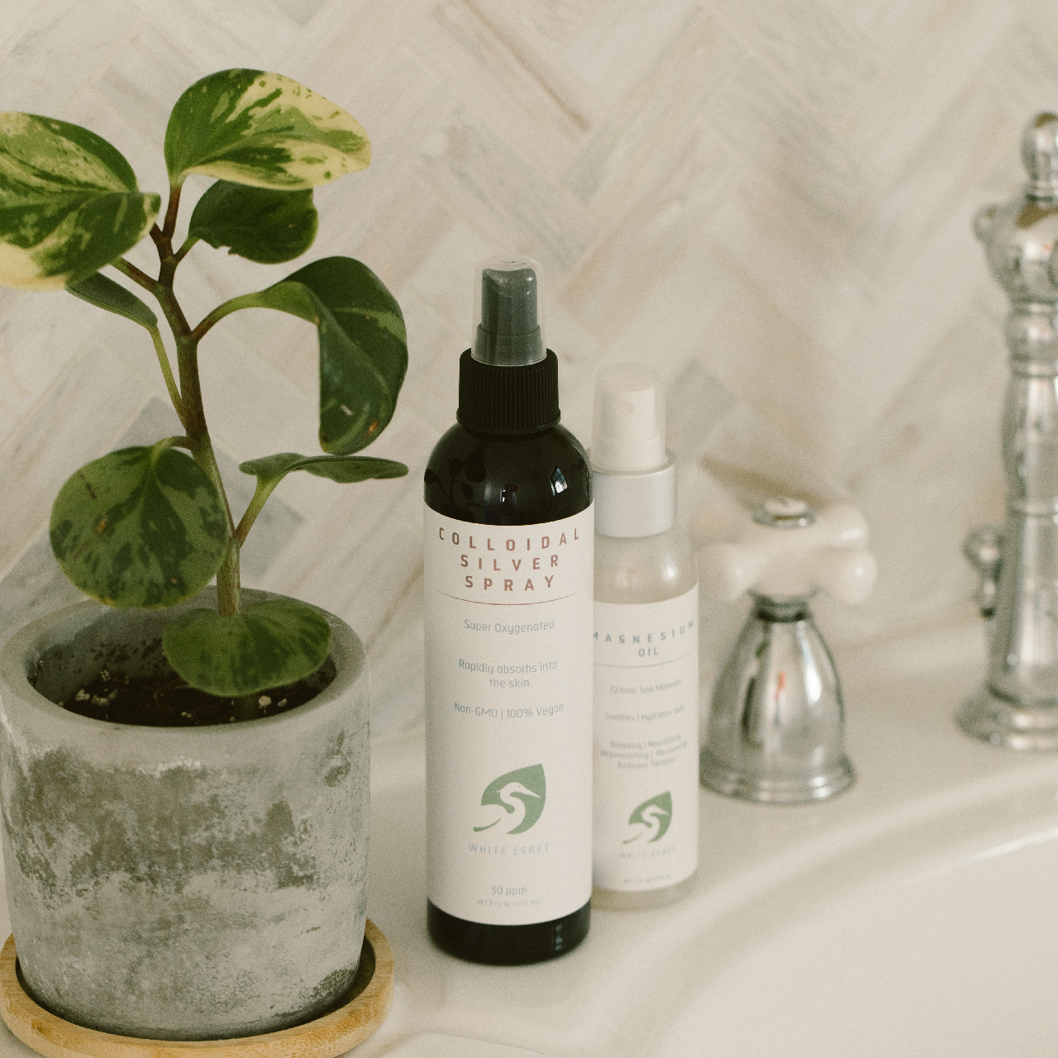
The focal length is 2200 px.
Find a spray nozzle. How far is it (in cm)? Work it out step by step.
Pixel: (509, 314)
Endpoints: (507, 366), (511, 257)
Span in the image = sqrt((511 - 507)**2 + (366 - 257)**2) = 109 px
True span ~ 3.1 cm
Distance = focal length * true span / span in the image = 2200 * 3.1 / 109 = 62.6 cm
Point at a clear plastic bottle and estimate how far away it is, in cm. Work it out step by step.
Pixel: (642, 652)
Endpoints: (634, 364), (650, 906)
Span in the image = sqrt((650 - 634)**2 + (906 - 364)**2) = 542 px
True span ~ 16.8 cm
Distance = focal length * true span / span in the image = 2200 * 16.8 / 542 = 68.2 cm
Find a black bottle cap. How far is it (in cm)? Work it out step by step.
Pixel: (509, 395)
Endpoints: (459, 395), (558, 396)
Span in the image = sqrt((558 - 459)**2 + (396 - 395)**2) = 99 px
True span ~ 2.8 cm
Distance = focal length * true span / span in the image = 2200 * 2.8 / 99 = 62.2 cm
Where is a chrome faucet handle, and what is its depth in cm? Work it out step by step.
Pixel: (783, 653)
Endpoints: (768, 801), (798, 501)
Span in the image = sqrt((798 - 768)**2 + (801 - 501)**2) = 301 px
True span ~ 10.5 cm
Distance = focal length * true span / span in the image = 2200 * 10.5 / 301 = 76.7 cm
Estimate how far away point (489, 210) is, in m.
0.739
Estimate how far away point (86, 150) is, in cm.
55.0
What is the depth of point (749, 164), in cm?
78.8
